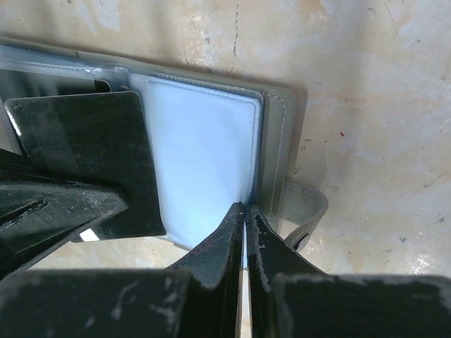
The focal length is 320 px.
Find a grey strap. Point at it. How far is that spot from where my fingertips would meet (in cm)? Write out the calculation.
Where the fingertips would meet: pixel (246, 208), depth ≈ 14.9 cm
Grey strap: pixel (305, 201), depth ≈ 14.3 cm
Forward = object depth − fingertip depth = 14.3 − 14.9 = -0.6 cm
Right of the fingertips ≈ 2.7 cm
Down from the fingertips ≈ -0.3 cm
Distance = √(forward² + right² + down²) = √((-0.6)² + 2.7² + (-0.3)²) = 2.8 cm
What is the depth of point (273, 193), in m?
0.14
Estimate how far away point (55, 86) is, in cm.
13.8
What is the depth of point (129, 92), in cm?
13.5
